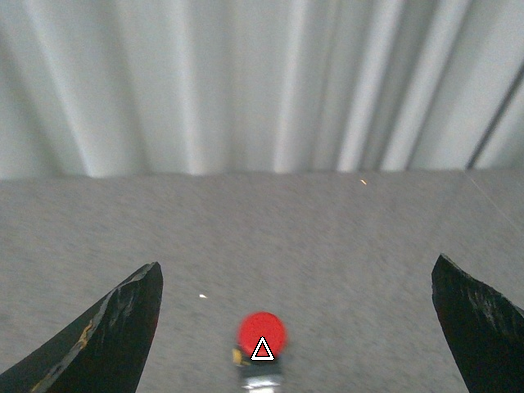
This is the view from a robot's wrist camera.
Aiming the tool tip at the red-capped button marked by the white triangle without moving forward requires 0.010m to the left and 0.153m down.
